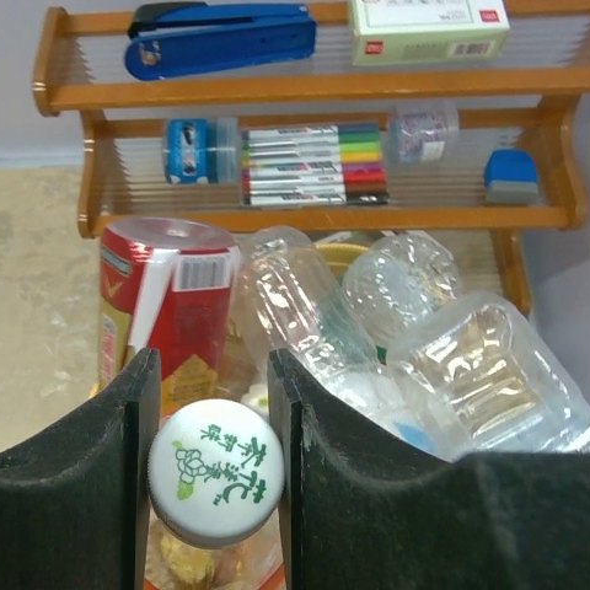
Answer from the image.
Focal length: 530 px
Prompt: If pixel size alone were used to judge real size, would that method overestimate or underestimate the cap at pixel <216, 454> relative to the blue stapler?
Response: overestimate

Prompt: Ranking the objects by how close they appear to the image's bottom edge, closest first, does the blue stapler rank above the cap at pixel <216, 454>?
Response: no

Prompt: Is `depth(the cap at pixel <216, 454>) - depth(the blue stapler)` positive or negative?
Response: negative

